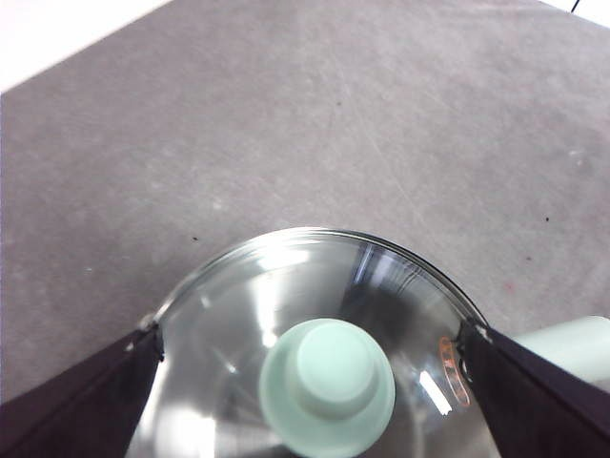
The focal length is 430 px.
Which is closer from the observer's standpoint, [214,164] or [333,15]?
[214,164]

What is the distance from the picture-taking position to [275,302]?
19.1 centimetres

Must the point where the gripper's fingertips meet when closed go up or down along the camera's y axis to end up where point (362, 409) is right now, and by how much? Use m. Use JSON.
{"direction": "down", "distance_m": 0.031}

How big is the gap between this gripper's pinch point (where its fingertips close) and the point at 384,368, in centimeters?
4.8

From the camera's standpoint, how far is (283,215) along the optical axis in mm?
395

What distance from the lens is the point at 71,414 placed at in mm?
84

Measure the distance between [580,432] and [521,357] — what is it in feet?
0.071

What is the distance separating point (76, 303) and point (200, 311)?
0.675ft

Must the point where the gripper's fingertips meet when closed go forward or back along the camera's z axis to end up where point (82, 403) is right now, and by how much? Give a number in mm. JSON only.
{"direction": "back", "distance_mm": 37}

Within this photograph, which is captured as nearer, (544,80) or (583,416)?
(583,416)

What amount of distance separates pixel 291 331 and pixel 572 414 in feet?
0.319

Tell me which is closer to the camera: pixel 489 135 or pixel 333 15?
pixel 489 135

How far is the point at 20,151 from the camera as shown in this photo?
0.421 metres

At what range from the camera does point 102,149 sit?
426 millimetres

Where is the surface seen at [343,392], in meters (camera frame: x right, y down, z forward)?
(0.010, 0.052, 0.139)

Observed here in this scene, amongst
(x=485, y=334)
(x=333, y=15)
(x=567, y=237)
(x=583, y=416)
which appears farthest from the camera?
(x=333, y=15)

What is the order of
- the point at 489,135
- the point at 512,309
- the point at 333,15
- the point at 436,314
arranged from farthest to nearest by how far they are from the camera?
1. the point at 333,15
2. the point at 489,135
3. the point at 512,309
4. the point at 436,314

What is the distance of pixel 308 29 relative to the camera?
55.8cm

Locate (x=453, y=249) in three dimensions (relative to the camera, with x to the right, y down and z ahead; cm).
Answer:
(12.5, 1.8, 38.6)

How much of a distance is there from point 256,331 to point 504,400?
4.33 inches

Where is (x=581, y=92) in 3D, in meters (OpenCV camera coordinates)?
(0.321, -0.164, 0.517)

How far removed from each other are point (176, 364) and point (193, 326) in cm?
1.6

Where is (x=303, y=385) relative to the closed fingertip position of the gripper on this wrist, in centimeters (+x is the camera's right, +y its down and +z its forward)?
(-0.4, 2.1, 1.7)

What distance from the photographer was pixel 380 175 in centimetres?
43.0

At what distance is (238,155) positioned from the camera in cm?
43.2

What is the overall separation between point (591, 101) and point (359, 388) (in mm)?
522

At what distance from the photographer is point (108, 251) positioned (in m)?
0.365
